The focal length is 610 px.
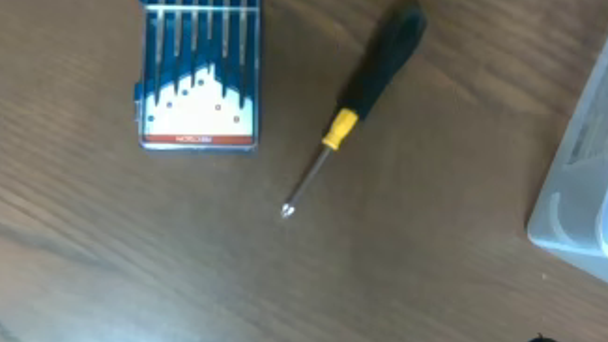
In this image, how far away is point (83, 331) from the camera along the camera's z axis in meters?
0.343

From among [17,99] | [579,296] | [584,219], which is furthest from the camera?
[579,296]

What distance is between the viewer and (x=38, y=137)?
0.351 m

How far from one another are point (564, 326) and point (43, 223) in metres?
0.314

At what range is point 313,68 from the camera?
0.380 m

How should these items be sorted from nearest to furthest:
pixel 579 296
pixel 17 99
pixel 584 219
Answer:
pixel 584 219 → pixel 17 99 → pixel 579 296

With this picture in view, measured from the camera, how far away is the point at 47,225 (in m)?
0.347

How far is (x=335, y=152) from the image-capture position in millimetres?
376

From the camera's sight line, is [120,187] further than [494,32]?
No

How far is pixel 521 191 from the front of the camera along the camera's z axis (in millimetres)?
390

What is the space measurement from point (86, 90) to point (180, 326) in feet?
0.502

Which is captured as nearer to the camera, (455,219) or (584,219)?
(584,219)

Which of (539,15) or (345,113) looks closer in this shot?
(345,113)

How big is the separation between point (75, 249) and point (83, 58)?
11.7cm

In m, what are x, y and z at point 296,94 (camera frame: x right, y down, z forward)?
(-0.006, -0.047, 0.377)

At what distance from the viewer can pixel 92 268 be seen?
0.348 m

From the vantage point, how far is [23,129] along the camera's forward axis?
35.0cm

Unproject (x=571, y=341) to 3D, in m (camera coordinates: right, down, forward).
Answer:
(0.155, 0.100, 0.384)

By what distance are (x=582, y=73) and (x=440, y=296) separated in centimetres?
16.6

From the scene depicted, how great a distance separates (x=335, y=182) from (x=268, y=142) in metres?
0.047

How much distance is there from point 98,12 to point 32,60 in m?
0.051

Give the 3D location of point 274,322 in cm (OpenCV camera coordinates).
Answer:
(-1.9, 8.8, 36.0)

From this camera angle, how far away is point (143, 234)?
35.4cm
